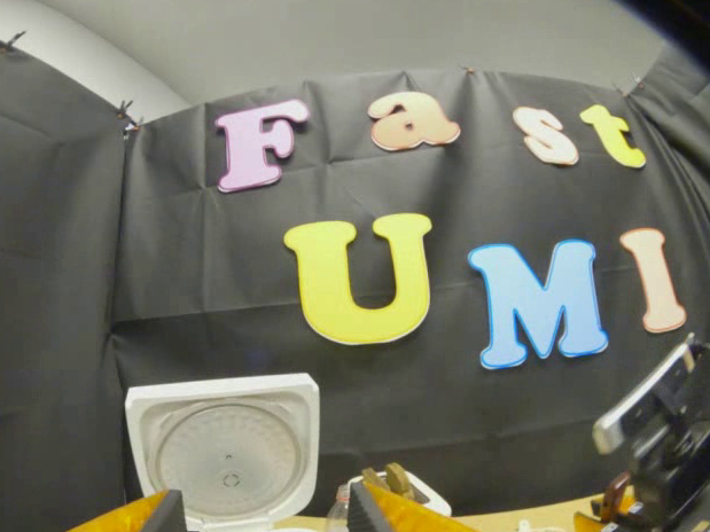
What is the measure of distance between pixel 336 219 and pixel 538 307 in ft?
1.88

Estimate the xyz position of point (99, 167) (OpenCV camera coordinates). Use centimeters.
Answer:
(-81.9, -42.6, 98.3)

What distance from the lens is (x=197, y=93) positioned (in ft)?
9.32

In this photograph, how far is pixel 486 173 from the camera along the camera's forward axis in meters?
0.96

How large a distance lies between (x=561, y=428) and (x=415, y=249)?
25.05 inches

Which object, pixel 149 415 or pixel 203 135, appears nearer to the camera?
pixel 149 415

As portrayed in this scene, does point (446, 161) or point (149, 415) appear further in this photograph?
point (446, 161)

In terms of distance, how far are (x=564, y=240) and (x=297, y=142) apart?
0.82m

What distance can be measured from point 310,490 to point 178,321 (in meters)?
0.66

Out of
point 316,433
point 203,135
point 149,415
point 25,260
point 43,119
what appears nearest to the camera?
point 149,415

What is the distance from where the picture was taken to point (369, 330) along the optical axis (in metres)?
0.85

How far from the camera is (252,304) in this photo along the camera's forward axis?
896 millimetres

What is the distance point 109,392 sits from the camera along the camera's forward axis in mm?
812

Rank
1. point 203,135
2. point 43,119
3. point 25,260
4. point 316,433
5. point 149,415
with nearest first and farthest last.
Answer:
point 149,415 → point 316,433 → point 25,260 → point 43,119 → point 203,135

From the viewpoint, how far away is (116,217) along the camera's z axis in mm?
1028

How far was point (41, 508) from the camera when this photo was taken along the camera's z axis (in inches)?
17.01

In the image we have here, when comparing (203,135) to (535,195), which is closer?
(535,195)

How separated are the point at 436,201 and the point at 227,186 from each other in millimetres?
595

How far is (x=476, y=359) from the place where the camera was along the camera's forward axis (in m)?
0.82

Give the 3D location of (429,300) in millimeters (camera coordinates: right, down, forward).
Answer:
(182, 89, 871)

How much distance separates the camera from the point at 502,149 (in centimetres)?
97.6

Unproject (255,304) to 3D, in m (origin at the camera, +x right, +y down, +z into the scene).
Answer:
(-0.251, 0.109, 0.895)

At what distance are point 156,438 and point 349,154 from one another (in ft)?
3.05
